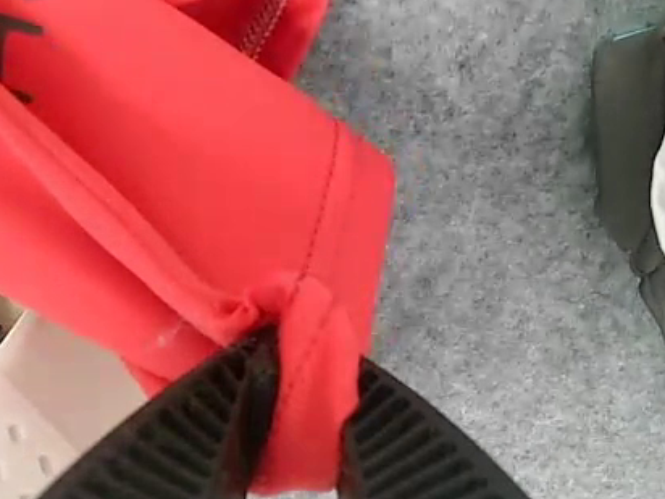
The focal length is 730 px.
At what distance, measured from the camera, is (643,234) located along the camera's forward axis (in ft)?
0.62

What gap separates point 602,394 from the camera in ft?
0.78

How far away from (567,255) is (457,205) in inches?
1.49

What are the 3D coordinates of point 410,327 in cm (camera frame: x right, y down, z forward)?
(2.4, 2.4, 22.3)

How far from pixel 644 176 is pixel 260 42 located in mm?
98

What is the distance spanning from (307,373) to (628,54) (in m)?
0.12

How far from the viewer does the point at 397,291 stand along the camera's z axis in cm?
21.8

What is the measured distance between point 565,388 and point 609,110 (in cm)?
9.9

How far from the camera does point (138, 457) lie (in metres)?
0.10

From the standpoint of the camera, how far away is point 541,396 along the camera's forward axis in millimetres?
236

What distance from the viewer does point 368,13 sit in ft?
0.61

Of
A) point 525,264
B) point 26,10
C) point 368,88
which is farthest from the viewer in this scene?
point 525,264

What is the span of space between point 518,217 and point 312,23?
3.31 inches

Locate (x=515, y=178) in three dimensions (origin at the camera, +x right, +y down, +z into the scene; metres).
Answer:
(0.052, -0.020, 0.205)

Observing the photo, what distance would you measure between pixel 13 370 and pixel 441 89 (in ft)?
0.41

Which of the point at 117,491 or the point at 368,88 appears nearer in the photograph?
the point at 117,491

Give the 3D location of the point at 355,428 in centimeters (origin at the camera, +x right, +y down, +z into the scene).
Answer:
(0.4, 2.7, 10.9)

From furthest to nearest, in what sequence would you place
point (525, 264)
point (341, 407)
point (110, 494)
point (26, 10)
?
1. point (525, 264)
2. point (26, 10)
3. point (341, 407)
4. point (110, 494)

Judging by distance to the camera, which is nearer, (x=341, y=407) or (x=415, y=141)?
(x=341, y=407)

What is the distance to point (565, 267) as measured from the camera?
8.56 inches

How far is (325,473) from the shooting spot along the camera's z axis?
0.391ft

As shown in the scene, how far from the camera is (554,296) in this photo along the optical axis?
22.1cm

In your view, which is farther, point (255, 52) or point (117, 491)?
point (255, 52)
